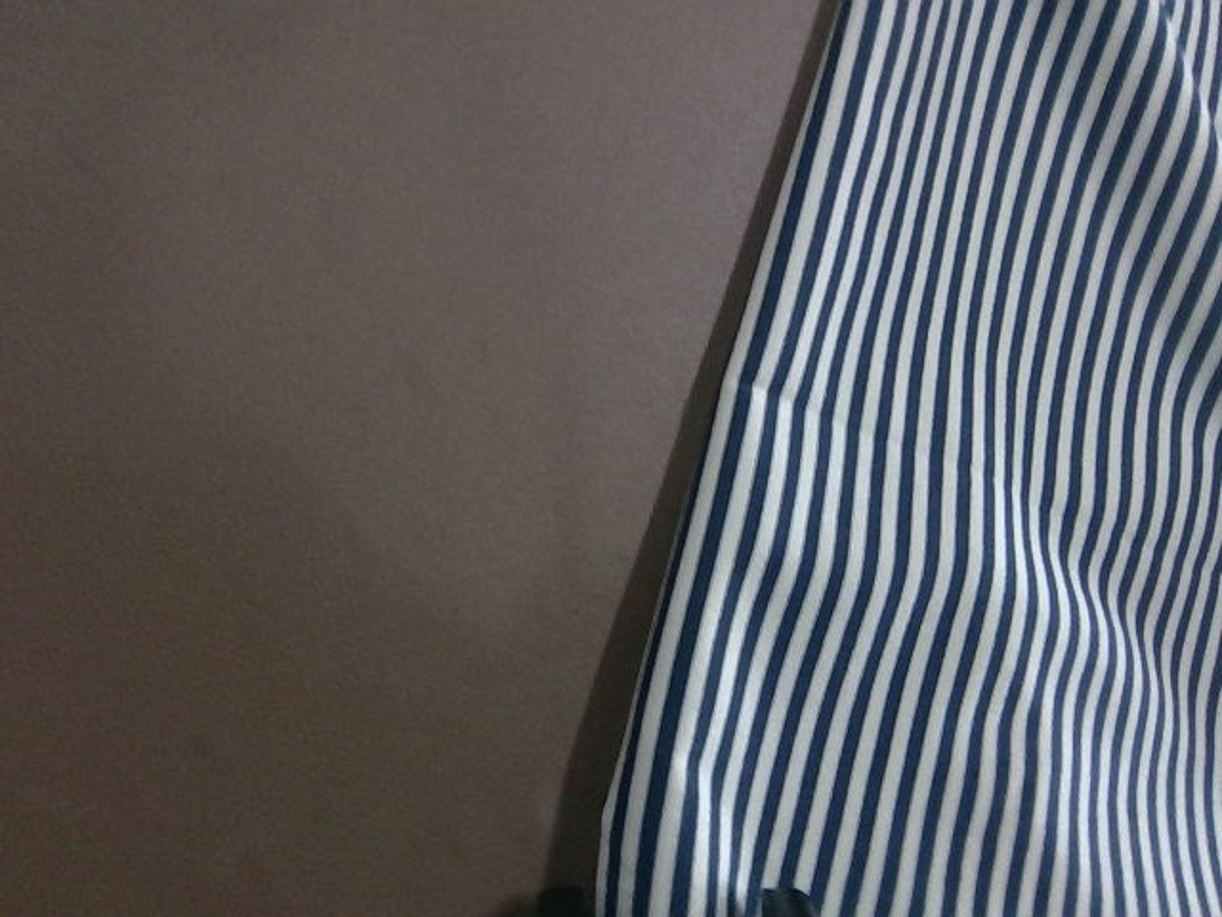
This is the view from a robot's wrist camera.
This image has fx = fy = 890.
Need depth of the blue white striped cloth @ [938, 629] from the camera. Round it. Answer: 18 cm.
